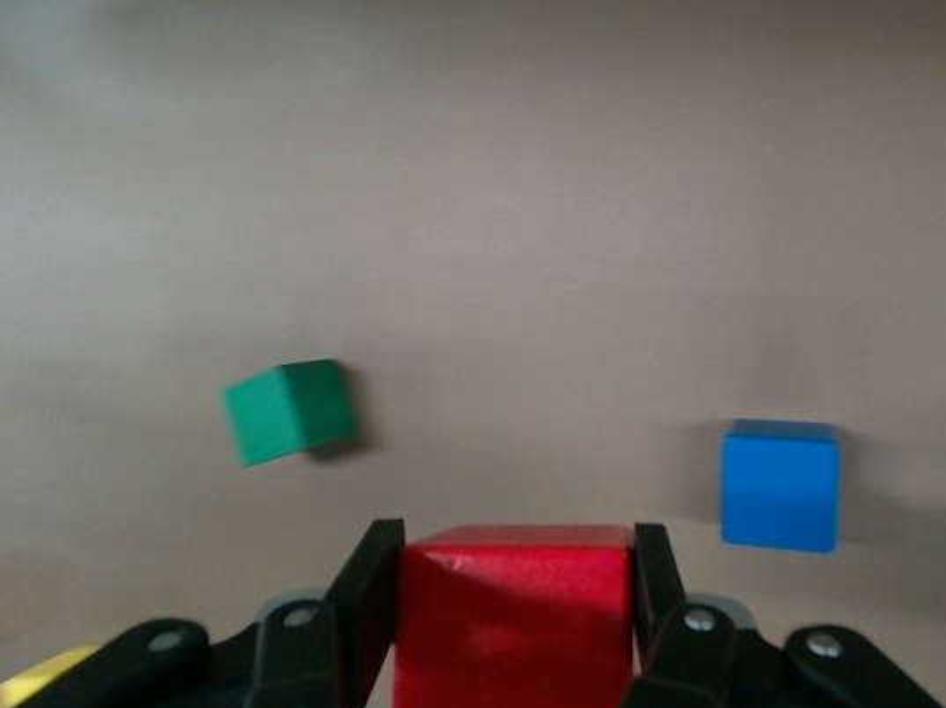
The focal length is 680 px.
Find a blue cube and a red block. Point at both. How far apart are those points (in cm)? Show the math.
Blue cube: at (781, 485), depth ~ 29.6 cm
Red block: at (509, 619), depth ~ 14.5 cm
Gap in the image plane ~ 10.5 cm
Depth gap = 29.6 - 14.5 = 15.1 cm
Total distance = sqrt(gap in the image plane**2 + depth gap**2) = sqrt(10.5**2 + 15.1**2) = 18.4 cm
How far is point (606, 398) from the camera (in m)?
0.377
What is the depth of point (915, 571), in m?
0.327
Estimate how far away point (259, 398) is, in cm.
39.2
